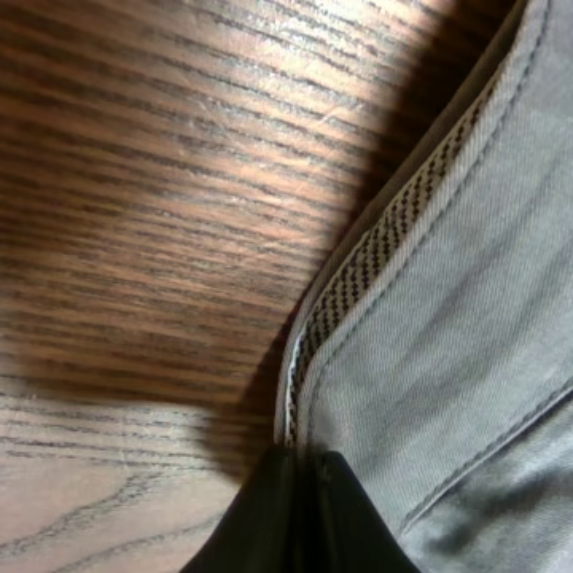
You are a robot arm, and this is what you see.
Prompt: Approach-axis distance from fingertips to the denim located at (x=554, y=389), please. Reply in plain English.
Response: Measured along the approach axis, the fingertips are short of the denim located at (x=554, y=389) by 1.3 inches.

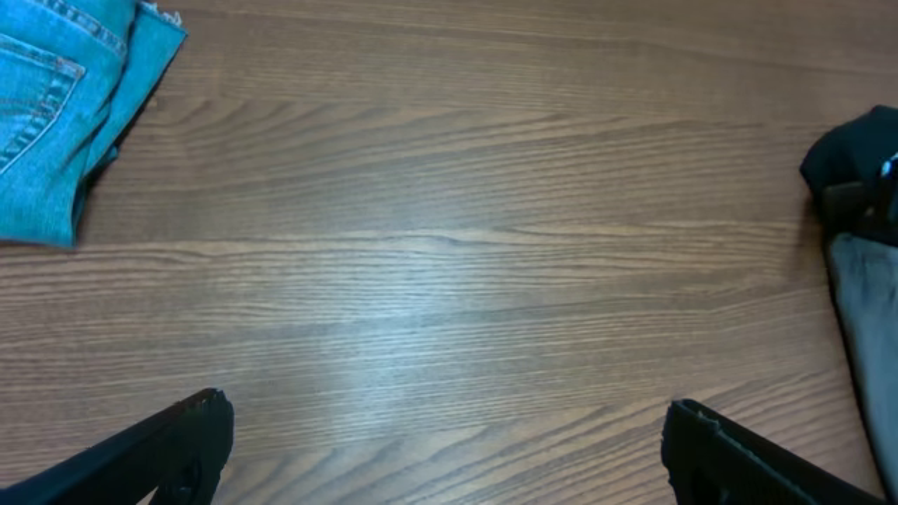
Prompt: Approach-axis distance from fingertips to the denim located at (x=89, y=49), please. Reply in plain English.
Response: Measured along the approach axis, the fingertips are short of the denim located at (x=89, y=49) by 11.0 inches.

